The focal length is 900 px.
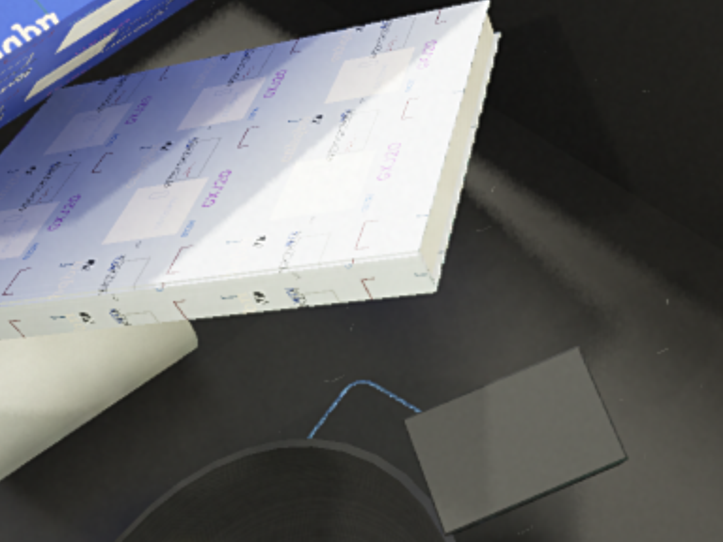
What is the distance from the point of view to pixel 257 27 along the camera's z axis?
1.786 feet

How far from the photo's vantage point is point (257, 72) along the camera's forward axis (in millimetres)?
366

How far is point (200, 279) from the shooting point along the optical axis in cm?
27.6

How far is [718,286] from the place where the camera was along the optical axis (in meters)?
0.427

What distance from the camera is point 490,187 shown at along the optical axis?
0.469m

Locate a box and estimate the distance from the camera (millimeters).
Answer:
(513, 441), 278 millimeters

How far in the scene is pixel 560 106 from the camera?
45.5cm

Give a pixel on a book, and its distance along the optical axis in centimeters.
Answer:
(211, 191), 31.0 centimeters

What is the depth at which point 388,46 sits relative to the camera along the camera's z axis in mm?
341

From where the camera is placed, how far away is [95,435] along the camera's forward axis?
41.4cm
